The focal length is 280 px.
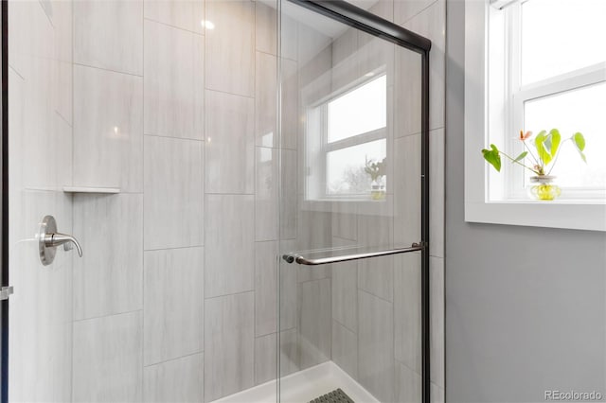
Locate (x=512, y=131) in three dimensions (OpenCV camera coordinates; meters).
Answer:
(0.80, -0.27, 1.07)

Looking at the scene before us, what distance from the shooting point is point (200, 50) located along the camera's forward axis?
150 centimetres

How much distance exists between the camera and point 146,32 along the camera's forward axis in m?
1.37

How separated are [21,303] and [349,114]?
106 centimetres

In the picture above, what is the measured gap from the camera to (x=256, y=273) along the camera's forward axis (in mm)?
1663

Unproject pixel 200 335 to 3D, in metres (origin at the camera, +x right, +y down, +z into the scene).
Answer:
(-0.55, 0.71, 1.50)

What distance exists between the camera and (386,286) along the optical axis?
1155mm

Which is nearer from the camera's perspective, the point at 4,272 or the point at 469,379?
the point at 4,272

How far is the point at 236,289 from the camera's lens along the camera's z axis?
1.60 meters

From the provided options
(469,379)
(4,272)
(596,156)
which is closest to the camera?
(4,272)

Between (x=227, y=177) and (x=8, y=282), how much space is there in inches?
42.4

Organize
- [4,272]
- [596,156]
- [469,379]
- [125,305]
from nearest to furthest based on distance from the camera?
1. [4,272]
2. [596,156]
3. [469,379]
4. [125,305]

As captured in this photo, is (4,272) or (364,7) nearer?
(4,272)

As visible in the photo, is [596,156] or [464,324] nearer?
[596,156]

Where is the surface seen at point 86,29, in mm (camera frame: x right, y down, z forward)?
(-962, -764, 1254)

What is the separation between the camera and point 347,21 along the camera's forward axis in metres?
1.01

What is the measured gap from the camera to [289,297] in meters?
0.97

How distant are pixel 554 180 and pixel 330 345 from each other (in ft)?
3.08

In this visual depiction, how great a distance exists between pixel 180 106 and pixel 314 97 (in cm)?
83

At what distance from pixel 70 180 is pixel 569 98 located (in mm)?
1911

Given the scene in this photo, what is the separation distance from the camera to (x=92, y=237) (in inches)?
50.3

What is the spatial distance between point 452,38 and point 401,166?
56 centimetres

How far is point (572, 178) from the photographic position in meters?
0.93
